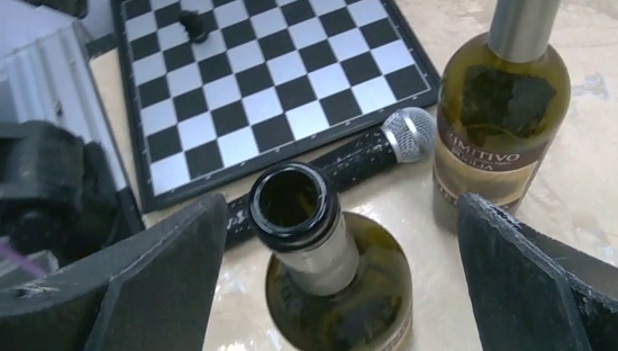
[request] In this picture, how far from the camera is point (569, 50), in centimetres? Leave out the unit.
[reply] 48.6
[request] From where this photo was taken, how far away is point (476, 243), in centimetres? Leave out the unit.
[reply] 12.5
[request] distance from camera to point (75, 255), in centimetres? Leave out the unit.
[reply] 45.3
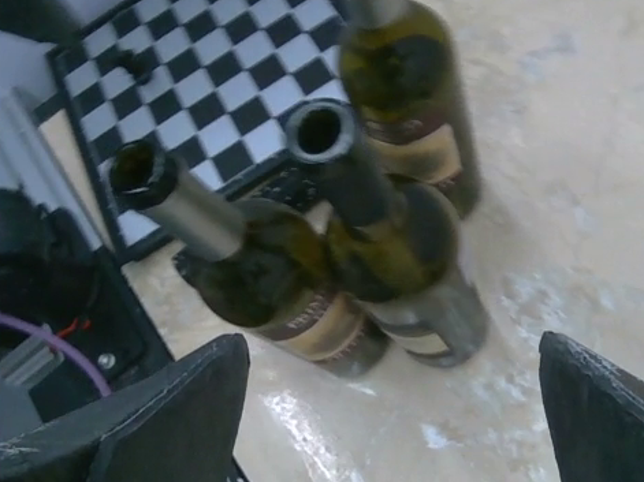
[request] In this picture, how far from the camera is point (0, 314), in centimetres? Leave out the unit.
[reply] 52.0
[request] From where this photo was taken, how far away is point (81, 56), in centimetres? Leave out the unit.
[reply] 71.0
[request] distance from camera to point (108, 306), in centimetres? Leave out the unit.
[reply] 58.1
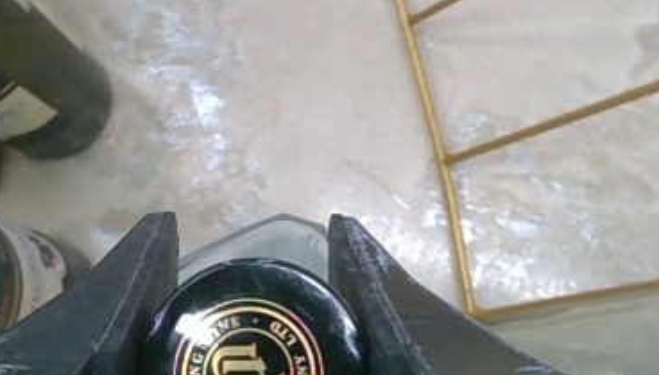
[request] In this picture, how far from the camera is point (183, 255), in centimetres? Leave out the unit.
[reply] 45.5
[request] From where this photo was taken, how far away is point (325, 183), in centimetres? Leave out the unit.
[reply] 45.9
[request] distance from camera to point (88, 24), in centimetres? Leave out the unit.
[reply] 48.3
